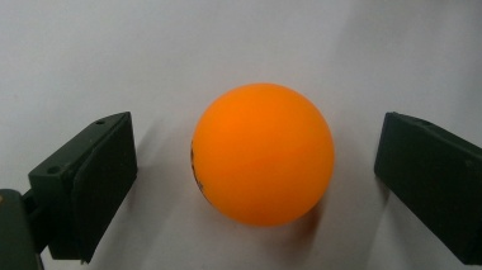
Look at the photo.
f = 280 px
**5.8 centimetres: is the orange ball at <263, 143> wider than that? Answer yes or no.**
No

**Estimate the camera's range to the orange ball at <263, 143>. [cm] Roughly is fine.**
Roughly 6 centimetres from the viewpoint.

